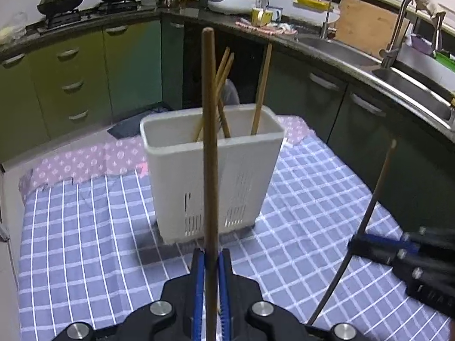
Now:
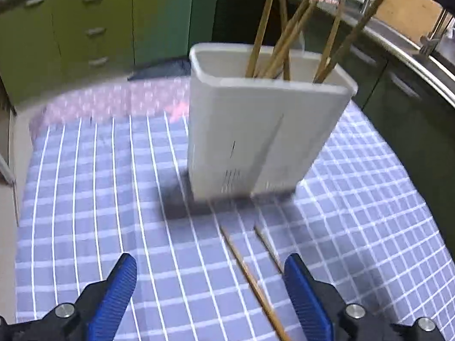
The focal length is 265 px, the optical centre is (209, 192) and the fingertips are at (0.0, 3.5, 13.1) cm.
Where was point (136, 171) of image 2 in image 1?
[113, 224]
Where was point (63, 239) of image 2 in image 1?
[57, 286]
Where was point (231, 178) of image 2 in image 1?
[191, 223]
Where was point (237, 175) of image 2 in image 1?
[196, 220]
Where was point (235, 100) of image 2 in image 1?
[179, 162]
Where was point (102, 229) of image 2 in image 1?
[89, 276]
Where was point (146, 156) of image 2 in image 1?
[121, 210]
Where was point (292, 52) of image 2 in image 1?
[227, 108]
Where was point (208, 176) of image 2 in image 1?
[171, 225]
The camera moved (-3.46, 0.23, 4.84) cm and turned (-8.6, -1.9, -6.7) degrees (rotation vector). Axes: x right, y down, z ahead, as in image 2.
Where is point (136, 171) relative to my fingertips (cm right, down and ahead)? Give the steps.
Match in image 1: (113, 224)
Lens distortion: too large to triangulate
Depth by eye ≈ 31.5 cm
Right of the camera ≈ -9.0 cm
Down from the camera ≈ -2.6 cm
Offset = (right, down, depth) − fingertips = (-9.0, -2.6, 31.5) − (0.0, 3.5, 13.1) = (-9.0, -6.1, 18.4) cm
Would closing now pinch that exact spot? no
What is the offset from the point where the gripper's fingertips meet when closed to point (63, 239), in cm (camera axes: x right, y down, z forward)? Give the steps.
Match in image 1: (57, 286)
Lens distortion: too large to triangulate
Depth by eye ≈ 25.3 cm
Right of the camera ≈ -15.9 cm
Down from the camera ≈ 5.1 cm
Offset = (right, down, depth) − fingertips = (-15.9, 5.1, 25.3) − (0.0, 3.5, 13.1) = (-15.9, 1.6, 12.2) cm
Would closing now pinch that exact spot? no
